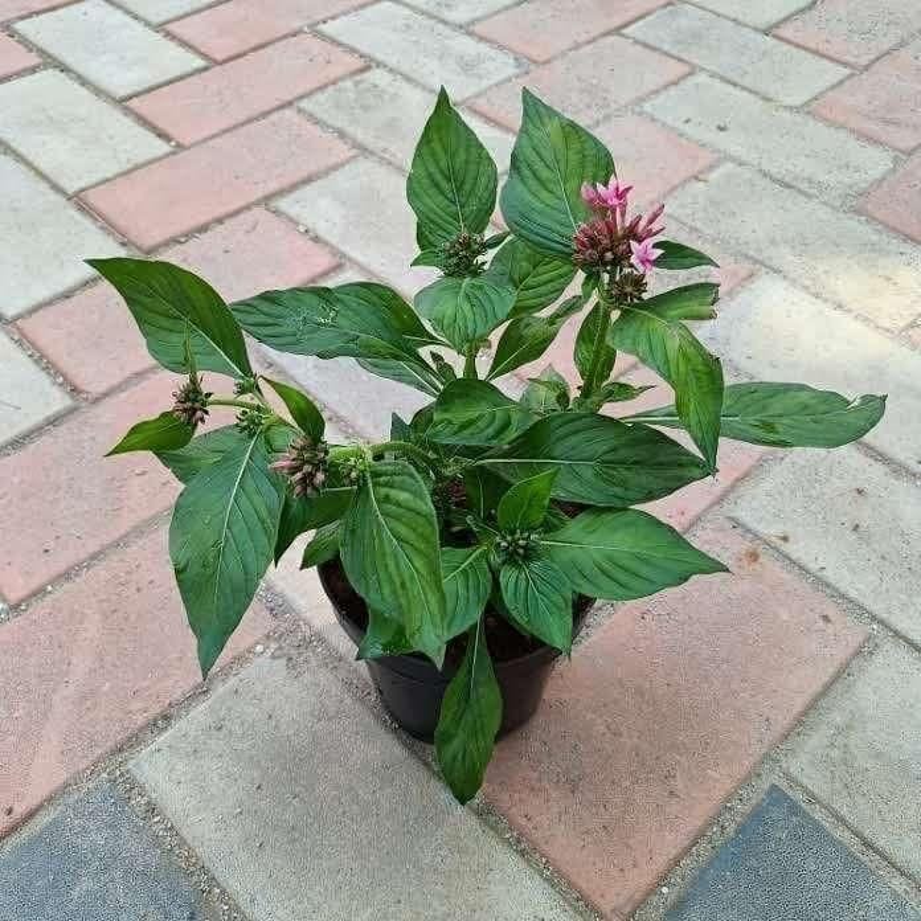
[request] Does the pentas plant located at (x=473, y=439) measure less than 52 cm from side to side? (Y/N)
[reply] Y.
